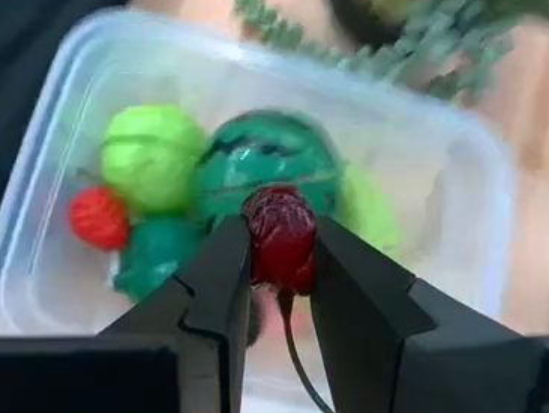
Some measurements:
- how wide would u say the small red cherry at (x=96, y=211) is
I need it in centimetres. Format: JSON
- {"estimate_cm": 2.8}
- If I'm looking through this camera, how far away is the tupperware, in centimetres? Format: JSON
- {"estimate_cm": 18.7}
